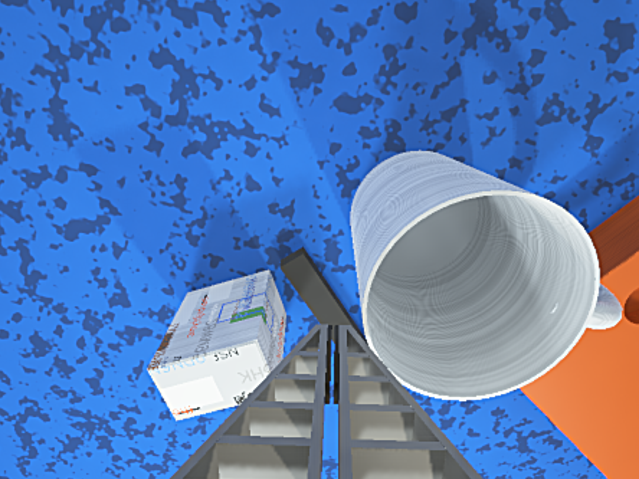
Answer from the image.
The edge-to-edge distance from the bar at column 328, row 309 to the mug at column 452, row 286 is 0.9 inches.
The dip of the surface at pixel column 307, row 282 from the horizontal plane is 0°.
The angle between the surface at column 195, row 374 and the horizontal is 0°.
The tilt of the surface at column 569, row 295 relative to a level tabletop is 87°.
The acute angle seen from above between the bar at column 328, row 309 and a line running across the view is 58°.
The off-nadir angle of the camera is 20°.
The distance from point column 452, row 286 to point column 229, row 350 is 4.3 inches.
